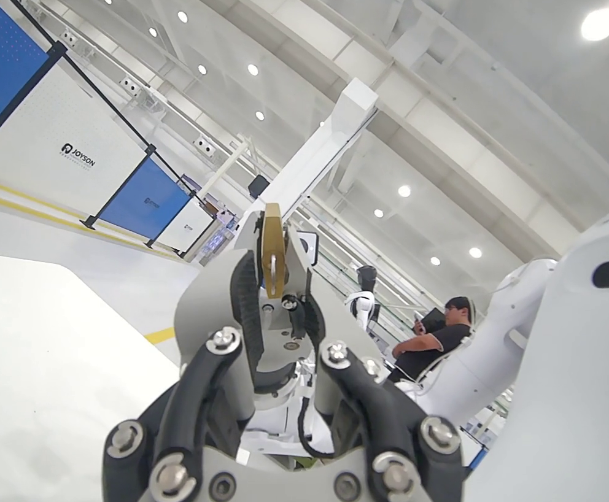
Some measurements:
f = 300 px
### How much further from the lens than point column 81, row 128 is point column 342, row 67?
12.2 feet.

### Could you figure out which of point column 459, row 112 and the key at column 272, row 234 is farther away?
Point column 459, row 112.

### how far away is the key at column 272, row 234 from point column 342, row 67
23.2 feet.

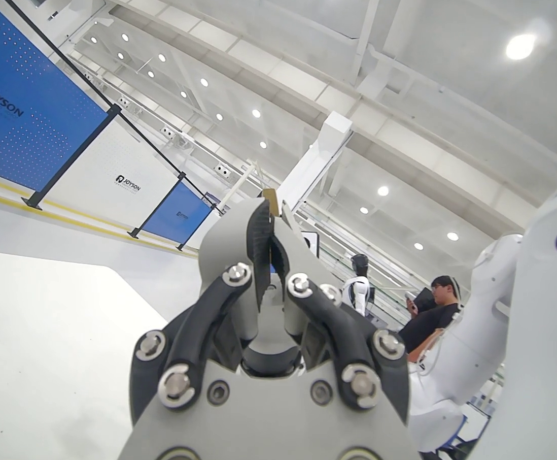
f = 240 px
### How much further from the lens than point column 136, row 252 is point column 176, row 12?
10.4 feet.

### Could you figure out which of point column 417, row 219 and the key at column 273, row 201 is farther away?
Point column 417, row 219.

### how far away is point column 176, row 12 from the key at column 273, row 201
28.4 feet.

